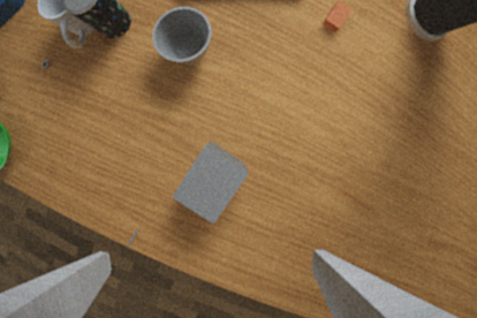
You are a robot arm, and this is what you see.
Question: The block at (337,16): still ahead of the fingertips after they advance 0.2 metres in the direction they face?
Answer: Yes

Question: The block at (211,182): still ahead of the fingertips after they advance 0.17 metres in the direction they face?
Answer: Yes

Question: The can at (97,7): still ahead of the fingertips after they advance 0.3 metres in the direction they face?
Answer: No

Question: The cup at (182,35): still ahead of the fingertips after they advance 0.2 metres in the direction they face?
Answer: Yes

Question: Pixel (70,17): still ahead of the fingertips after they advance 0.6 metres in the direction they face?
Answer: No

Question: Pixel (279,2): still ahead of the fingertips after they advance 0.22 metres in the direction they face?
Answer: Yes

